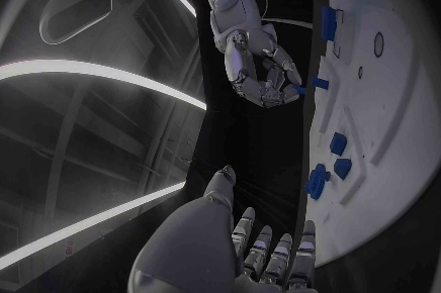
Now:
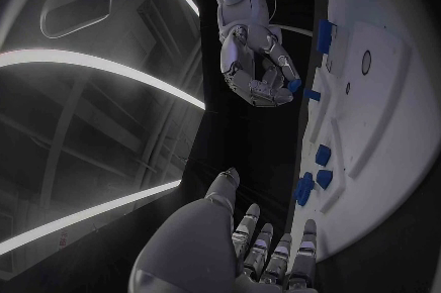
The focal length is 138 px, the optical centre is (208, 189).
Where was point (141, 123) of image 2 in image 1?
[142, 128]
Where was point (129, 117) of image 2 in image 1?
[131, 122]
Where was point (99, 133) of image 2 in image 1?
[101, 140]
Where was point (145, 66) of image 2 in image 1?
[144, 70]
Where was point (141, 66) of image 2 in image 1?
[140, 70]
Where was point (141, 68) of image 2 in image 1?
[140, 72]
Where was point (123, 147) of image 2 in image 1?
[126, 152]
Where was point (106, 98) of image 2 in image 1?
[107, 105]
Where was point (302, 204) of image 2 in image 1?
[316, 198]
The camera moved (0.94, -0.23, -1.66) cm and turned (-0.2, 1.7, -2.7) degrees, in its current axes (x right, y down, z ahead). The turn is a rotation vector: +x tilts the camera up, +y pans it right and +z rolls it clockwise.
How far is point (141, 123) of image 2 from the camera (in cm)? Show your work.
Same point in image 1: (142, 128)
Lens distortion: too large to triangulate
Depth ≈ 237.7 cm
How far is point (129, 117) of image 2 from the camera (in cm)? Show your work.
Same point in image 1: (131, 122)
Lens distortion: too large to triangulate
Depth ≈ 210.5 cm
